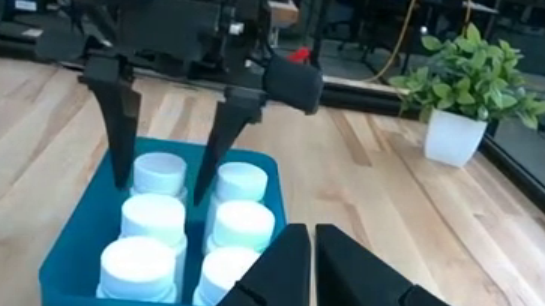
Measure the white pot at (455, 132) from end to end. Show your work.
Actual size ≈ 6.2 cm
Endpoints: (427, 133), (478, 146)
Size in the image = √((478 − 427)² + (146 − 133)²) = 53 px
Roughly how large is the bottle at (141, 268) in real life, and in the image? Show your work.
Actual size ≈ 3.2 cm
Endpoints: (102, 265), (173, 271)
Size in the image = √((173 − 102)² + (271 − 265)²) = 71 px
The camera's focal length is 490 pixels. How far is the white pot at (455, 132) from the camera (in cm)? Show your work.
Distance = focal length × actual size / size in the image = 490 × 6.2 / 53 = 57.3 cm
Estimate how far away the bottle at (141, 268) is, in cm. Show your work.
Distance = focal length × actual size / size in the image = 490 × 3.2 / 71 = 22.1 cm
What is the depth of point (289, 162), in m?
0.542
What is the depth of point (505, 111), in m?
0.556
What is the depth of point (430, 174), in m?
0.579
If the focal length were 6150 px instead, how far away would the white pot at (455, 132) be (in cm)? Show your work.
Distance = focal length × actual size / size in the image = 6150 × 6.2 / 53 = 719.4 cm
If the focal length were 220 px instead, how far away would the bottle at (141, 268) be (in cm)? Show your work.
Distance = focal length × actual size / size in the image = 220 × 3.2 / 71 = 9.9 cm
